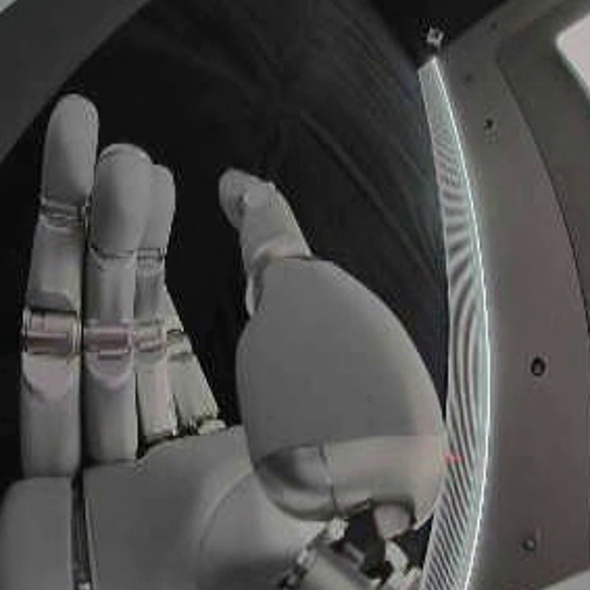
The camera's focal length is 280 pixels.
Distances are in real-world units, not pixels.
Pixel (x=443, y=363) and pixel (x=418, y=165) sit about 102.1 cm from each other.
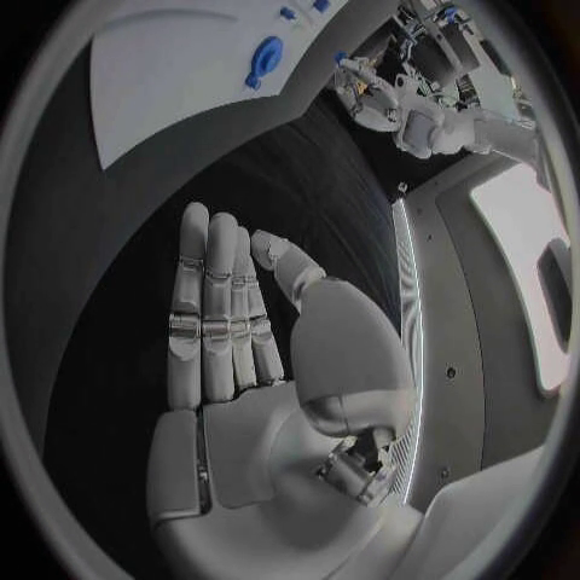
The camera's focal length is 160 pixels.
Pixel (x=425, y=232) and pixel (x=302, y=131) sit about 214.6 cm from each other.
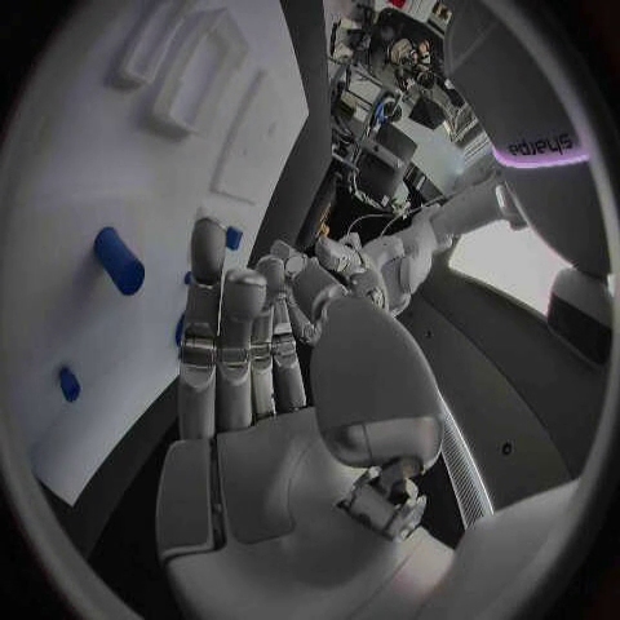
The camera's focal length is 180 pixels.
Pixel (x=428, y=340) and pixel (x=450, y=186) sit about 340.9 cm from each other.
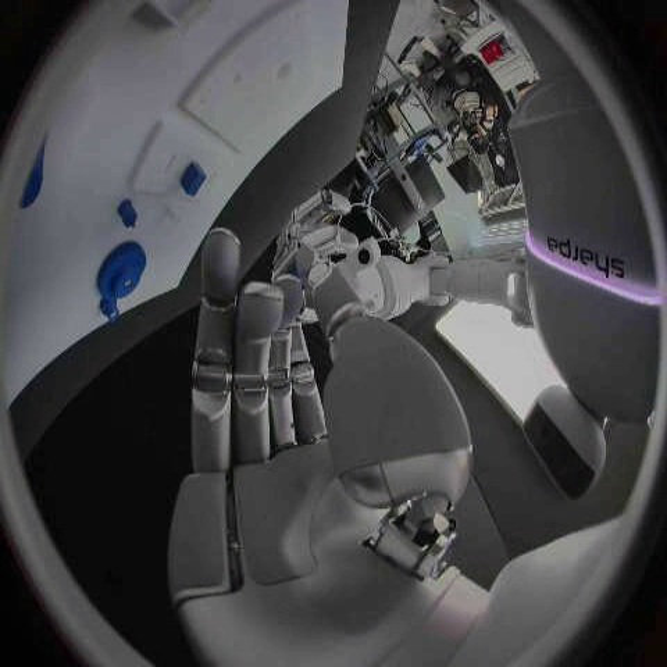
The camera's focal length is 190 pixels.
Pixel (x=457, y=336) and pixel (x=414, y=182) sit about 164.8 cm from each other.
